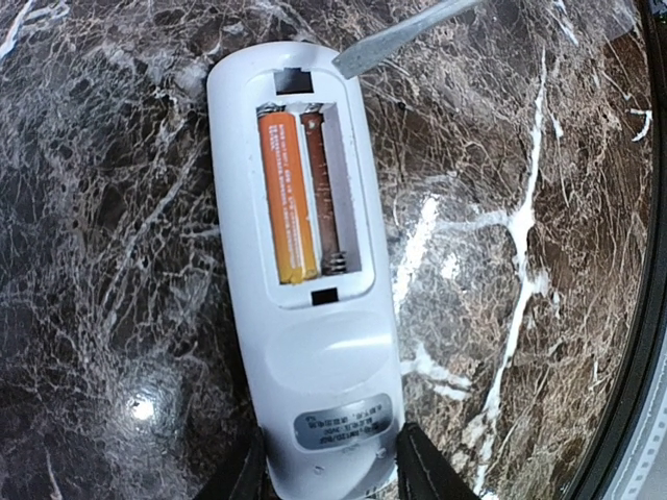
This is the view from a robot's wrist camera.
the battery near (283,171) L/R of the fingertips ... Left.
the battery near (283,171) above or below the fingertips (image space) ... Above.
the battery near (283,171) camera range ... 8.7 cm.
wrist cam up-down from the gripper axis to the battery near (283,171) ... 7.0 cm up.
